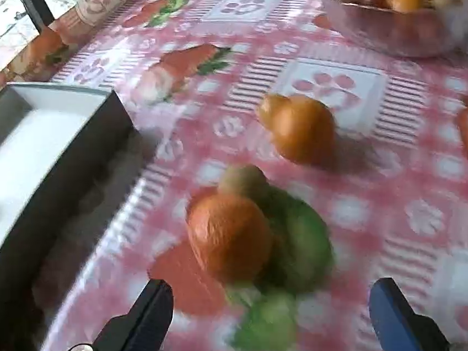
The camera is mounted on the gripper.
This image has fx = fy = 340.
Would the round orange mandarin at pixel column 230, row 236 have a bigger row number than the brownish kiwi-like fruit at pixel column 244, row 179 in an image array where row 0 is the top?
yes
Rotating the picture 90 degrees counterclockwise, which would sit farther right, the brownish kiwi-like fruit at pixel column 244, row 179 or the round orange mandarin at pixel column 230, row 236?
the round orange mandarin
